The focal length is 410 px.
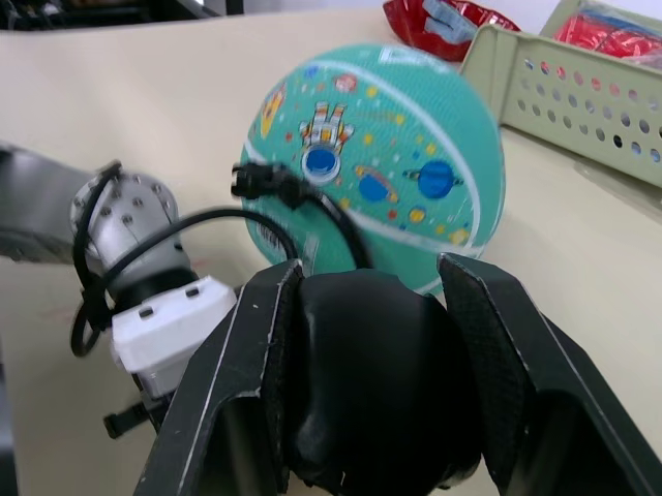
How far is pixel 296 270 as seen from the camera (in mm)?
88

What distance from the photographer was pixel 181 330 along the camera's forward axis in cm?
17.2

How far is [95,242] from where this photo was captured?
225 millimetres

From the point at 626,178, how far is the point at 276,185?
43.1 cm

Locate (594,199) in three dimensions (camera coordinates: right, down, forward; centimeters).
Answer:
(27.4, -4.8, 42.7)

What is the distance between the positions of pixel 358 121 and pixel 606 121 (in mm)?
351

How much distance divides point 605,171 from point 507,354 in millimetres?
487

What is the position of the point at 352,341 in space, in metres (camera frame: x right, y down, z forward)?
(0.003, 0.017, 0.072)

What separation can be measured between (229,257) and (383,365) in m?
0.274

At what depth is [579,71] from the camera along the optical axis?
0.416 m

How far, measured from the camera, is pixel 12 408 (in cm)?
24.3

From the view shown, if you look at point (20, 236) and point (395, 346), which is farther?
point (20, 236)

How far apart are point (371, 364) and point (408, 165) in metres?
0.151

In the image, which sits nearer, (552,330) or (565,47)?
(552,330)

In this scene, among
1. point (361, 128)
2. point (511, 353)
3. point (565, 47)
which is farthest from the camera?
point (565, 47)

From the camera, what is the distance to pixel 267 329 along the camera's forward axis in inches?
2.61

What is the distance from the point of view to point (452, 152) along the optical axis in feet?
0.686

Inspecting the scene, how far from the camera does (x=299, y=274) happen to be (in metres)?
0.089

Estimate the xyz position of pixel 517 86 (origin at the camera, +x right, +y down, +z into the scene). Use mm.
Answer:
(209, -183, 463)

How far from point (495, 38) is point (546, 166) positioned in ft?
0.517

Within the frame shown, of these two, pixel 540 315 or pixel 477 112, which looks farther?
pixel 477 112

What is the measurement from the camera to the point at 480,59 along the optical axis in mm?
482

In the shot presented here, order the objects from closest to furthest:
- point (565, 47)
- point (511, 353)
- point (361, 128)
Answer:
point (511, 353) → point (361, 128) → point (565, 47)
